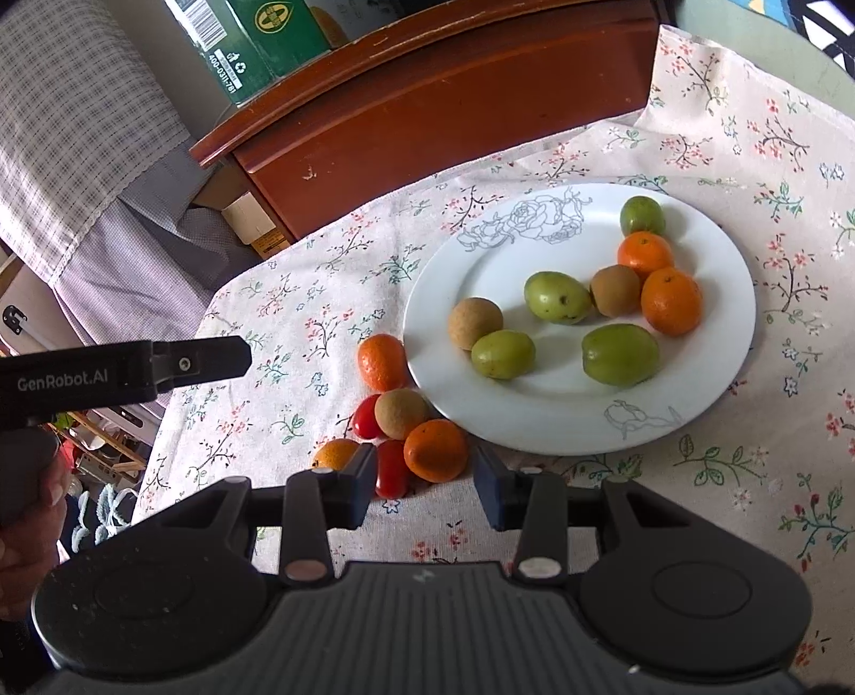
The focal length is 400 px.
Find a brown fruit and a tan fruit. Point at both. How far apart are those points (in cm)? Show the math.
Brown fruit: at (476, 317), depth: about 20.5 cm
Tan fruit: at (615, 285), depth: about 17.9 cm
Offset across the image: about 7.0 cm
Depth offset = 20.5 - 17.9 = 2.6 cm
Total distance = sqrt(offset across the image^2 + depth offset^2) = sqrt(7.0^2 + 2.6^2) = 7.5 cm
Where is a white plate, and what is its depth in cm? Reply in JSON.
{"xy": [556, 411], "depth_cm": 17.2}
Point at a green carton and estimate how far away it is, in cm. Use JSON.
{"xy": [250, 41], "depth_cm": 23.8}
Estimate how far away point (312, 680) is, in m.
0.035
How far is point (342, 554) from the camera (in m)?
0.182
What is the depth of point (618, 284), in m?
0.179
